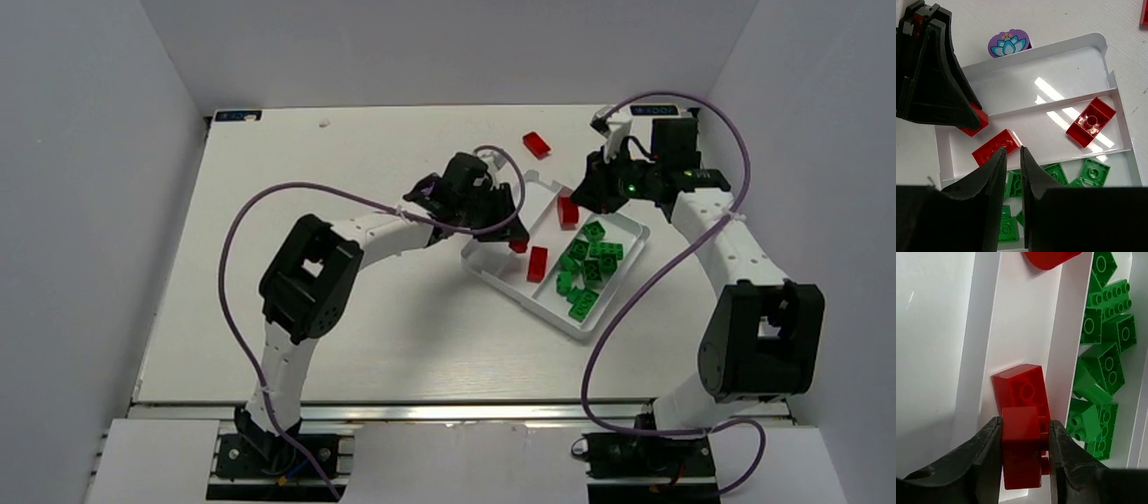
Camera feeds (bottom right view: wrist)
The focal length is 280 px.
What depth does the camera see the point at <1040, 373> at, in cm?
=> Around 20.5 cm
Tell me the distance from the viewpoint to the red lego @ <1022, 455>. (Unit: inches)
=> Around 5.2 in
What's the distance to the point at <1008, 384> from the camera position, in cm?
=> Around 19.0 cm
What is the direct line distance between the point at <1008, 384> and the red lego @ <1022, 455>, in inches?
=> Around 2.6 in
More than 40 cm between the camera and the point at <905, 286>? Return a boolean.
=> False
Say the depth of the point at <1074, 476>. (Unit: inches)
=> Around 2.8 in
